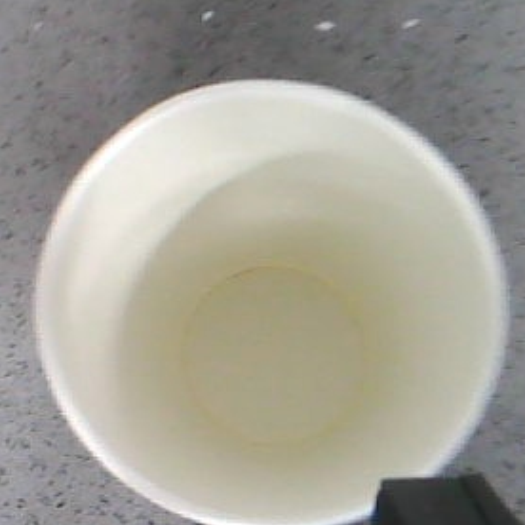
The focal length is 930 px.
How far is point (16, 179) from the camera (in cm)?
32.3
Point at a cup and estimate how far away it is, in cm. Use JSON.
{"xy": [271, 280], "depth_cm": 28.5}
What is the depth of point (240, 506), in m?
0.19
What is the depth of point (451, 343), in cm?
19.8
